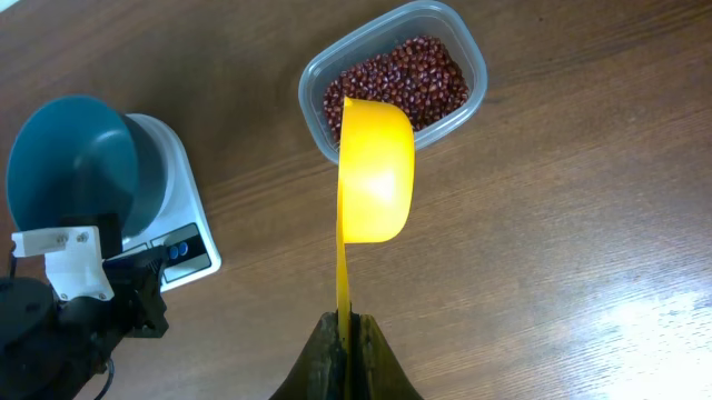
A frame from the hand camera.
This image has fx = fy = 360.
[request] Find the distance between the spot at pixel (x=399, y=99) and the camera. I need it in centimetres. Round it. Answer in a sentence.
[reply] In this image, the depth of the spot at pixel (x=399, y=99) is roughly 35 cm.
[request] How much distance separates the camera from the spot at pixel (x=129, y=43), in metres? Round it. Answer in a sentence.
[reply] The distance from the camera to the spot at pixel (x=129, y=43) is 0.48 m.
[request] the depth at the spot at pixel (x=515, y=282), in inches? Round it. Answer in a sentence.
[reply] The range from the camera to the spot at pixel (x=515, y=282) is 14 in.
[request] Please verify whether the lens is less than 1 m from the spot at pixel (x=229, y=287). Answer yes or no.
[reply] Yes
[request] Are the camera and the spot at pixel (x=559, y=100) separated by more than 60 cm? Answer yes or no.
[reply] No
